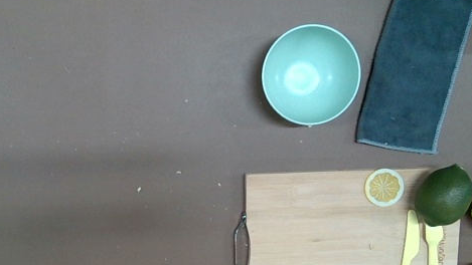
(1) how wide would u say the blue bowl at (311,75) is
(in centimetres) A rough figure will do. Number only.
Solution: 13
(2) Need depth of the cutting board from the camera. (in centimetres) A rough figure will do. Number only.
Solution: 60
